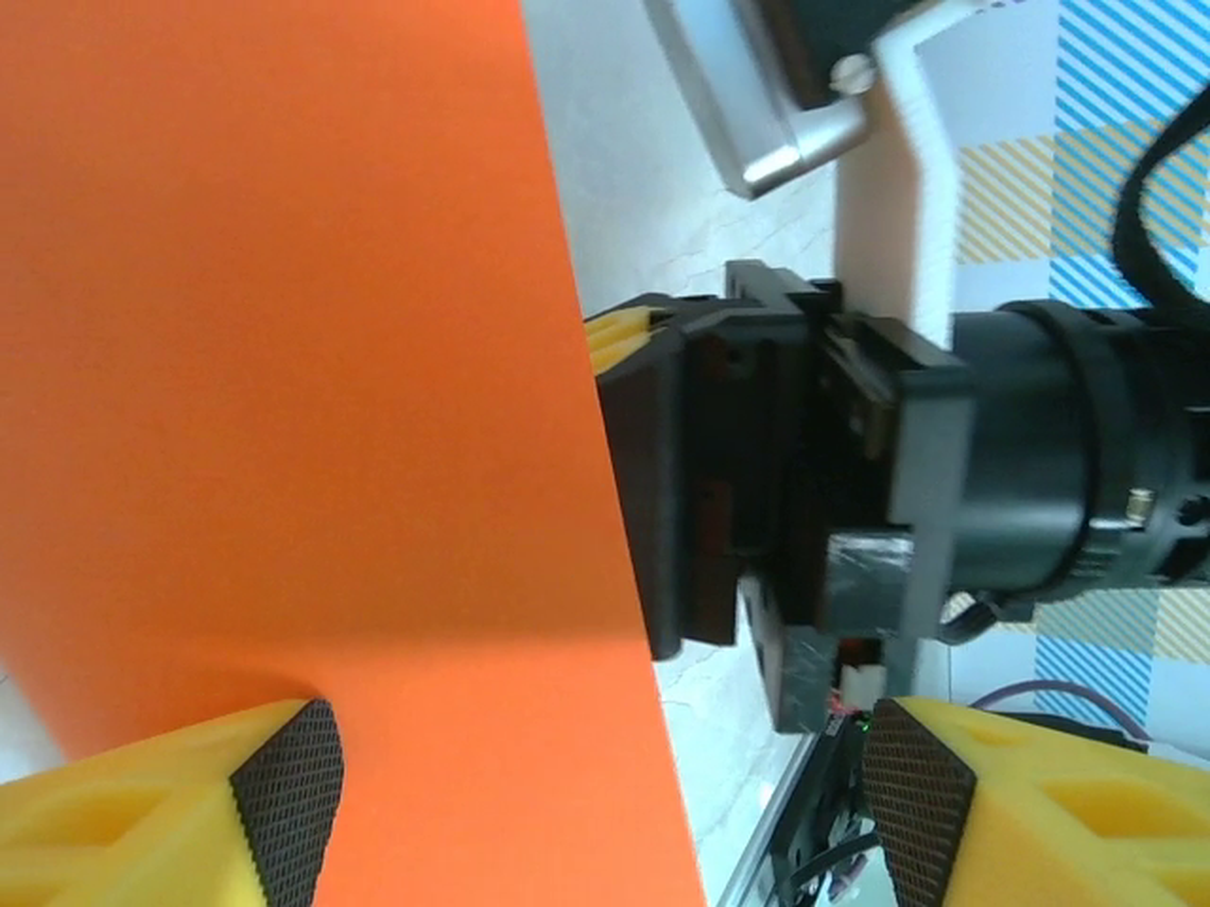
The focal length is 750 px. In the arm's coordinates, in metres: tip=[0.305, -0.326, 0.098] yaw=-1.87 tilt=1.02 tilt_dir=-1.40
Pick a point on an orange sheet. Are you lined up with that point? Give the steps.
Orange sheet: pixel (305, 462)
Where the gripper would land, going straight down: (566, 726)
Gap right in the picture: about -0.025 m
Gap up in the picture: about 0.035 m
Picture right, in the arm's axes = (cos(yaw), sin(yaw)) = (cos(-1.87), sin(-1.87)) = (-0.295, -0.956)
Picture up, in the arm's axes = (-sin(yaw), cos(yaw)) = (0.956, -0.295)
Move = gap right * picture right + gap up * picture up = -0.025 * (-0.295, -0.956) + 0.035 * (0.956, -0.295) = (0.041, 0.014) m
Goal = tip + move = (0.305, -0.326) + (0.041, 0.014) = (0.346, -0.312) m
Length of the move = sqrt(0.041^2 + 0.014^2) = 0.043 m
Lined up (within 0.02 m)? 0.043 >= 0.02, so no
